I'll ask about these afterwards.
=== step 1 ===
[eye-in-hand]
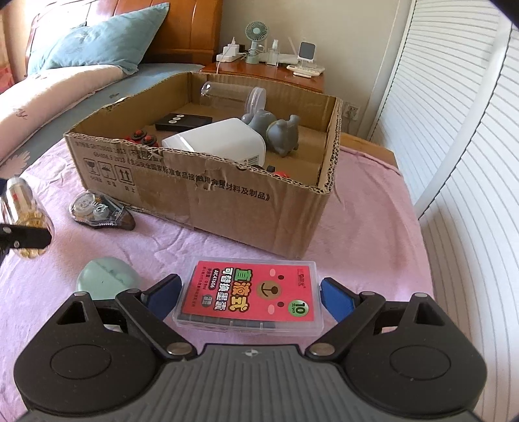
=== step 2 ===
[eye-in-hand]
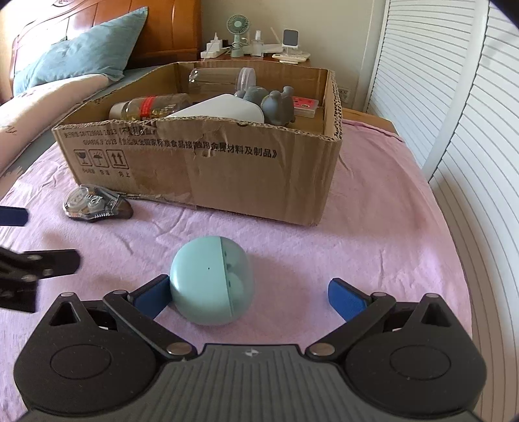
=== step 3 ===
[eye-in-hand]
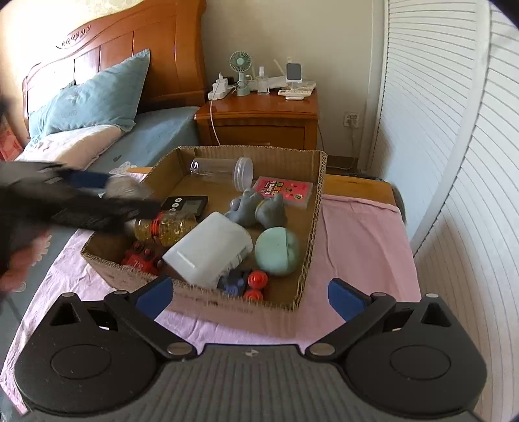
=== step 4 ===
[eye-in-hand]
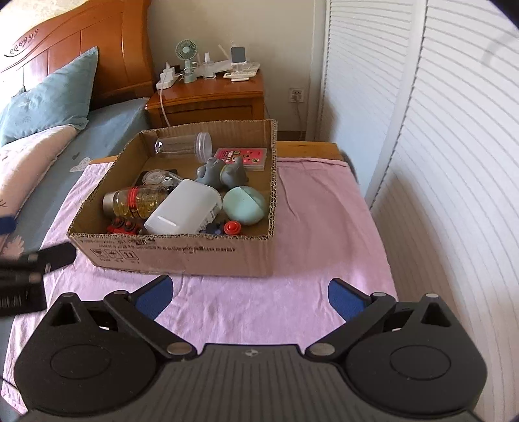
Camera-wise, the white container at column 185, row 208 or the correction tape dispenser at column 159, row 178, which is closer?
The white container.
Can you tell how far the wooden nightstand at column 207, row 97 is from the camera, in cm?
Approximately 81.8 cm.
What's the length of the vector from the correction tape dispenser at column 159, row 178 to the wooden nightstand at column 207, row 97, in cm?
Approximately 62.0 cm.
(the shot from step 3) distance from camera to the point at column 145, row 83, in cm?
Approximately 96.7 cm.
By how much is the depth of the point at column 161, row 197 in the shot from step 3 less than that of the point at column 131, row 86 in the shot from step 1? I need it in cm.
30.7 cm.
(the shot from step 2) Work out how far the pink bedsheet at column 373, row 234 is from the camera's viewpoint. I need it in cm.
Approximately 18.2 cm.
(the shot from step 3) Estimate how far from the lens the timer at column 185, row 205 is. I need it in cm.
Approximately 35.1 cm.
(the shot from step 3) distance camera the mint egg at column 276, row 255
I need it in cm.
Approximately 25.1 cm.
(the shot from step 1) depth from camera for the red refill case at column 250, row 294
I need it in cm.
Approximately 12.9 cm.
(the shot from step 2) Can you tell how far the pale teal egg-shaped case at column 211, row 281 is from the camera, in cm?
Approximately 11.6 cm.
